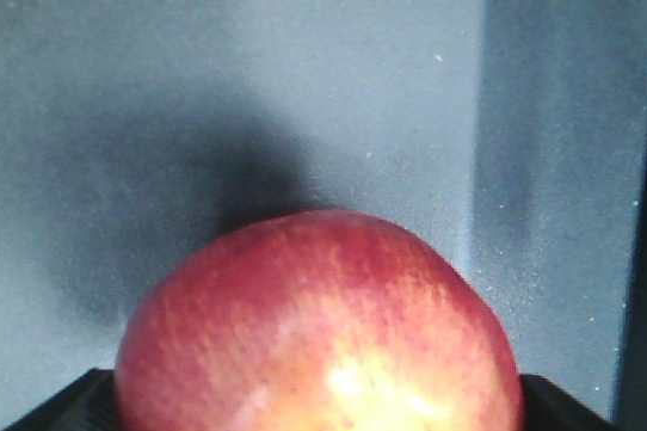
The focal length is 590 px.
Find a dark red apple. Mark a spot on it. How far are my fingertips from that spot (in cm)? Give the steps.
Where the fingertips would meet: pixel (319, 416), depth ≈ 12.0 cm
Dark red apple: pixel (320, 400), depth ≈ 8.6 cm
Ahead = object depth − fingertip depth = 8.6 − 12.0 = -3.4 cm
Right of the fingertips ≈ 0.0 cm
Down from the fingertips ≈ -1.1 cm
Straight-line distance = √(ahead² + right² + down²) = √((-3.4)² + 0.0² + (-1.1)²) = 3.6 cm
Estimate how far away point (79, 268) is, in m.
0.14
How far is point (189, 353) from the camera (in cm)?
8.8
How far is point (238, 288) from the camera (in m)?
0.09
